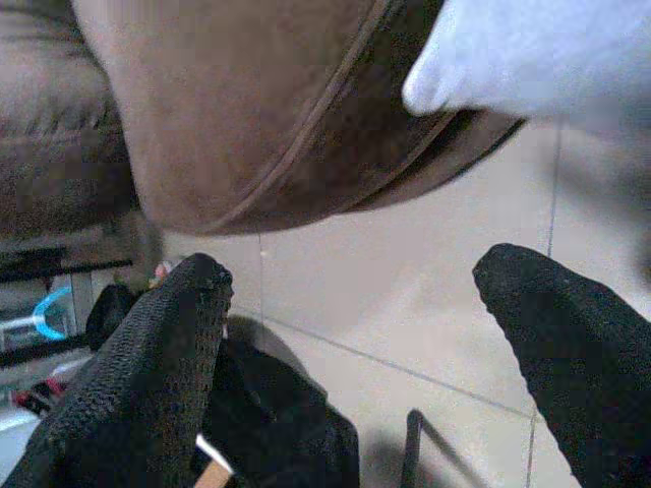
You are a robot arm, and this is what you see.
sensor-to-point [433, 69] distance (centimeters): 21.0
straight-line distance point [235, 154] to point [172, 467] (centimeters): 24.9
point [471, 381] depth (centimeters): 61.2
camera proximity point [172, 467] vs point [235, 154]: point [172, 467]
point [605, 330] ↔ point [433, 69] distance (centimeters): 17.6
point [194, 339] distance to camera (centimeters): 7.8
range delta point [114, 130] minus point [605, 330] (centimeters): 31.7
